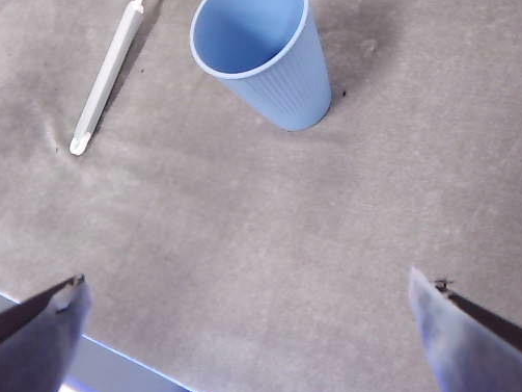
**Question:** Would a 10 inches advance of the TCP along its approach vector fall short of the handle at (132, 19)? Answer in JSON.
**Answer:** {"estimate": true}

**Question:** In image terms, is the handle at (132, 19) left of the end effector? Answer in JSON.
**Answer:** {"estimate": true}

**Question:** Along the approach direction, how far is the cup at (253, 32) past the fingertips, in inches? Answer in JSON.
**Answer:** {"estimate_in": 10.3}

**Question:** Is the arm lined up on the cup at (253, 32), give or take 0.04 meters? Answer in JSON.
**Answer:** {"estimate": false}

